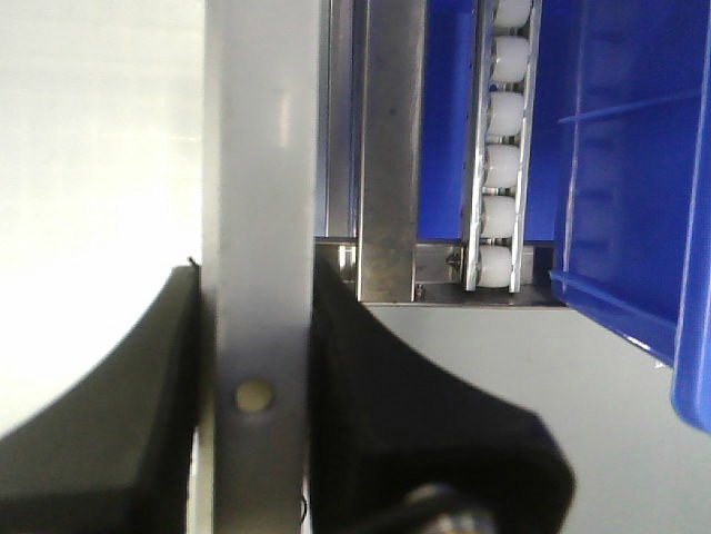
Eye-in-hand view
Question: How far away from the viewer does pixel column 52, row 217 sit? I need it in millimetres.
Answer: 290 mm

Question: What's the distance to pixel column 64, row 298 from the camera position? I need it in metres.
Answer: 0.295 m

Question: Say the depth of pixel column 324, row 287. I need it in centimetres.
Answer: 10.6 cm

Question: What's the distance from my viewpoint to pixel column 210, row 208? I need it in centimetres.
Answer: 9.6 cm

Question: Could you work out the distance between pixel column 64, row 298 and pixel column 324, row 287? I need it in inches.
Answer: 9.5 in

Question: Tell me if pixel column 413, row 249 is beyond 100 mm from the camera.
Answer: yes

